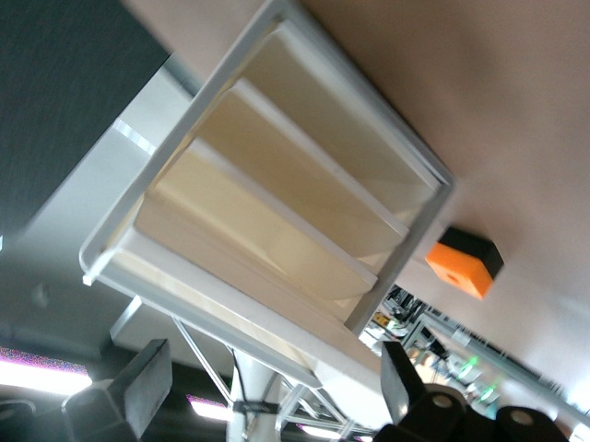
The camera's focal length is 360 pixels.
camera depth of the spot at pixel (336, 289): 0.410 m.
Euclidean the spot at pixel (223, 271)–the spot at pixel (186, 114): 0.136 m.
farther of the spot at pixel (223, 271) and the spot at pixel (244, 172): The spot at pixel (244, 172).
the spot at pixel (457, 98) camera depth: 0.296 m.
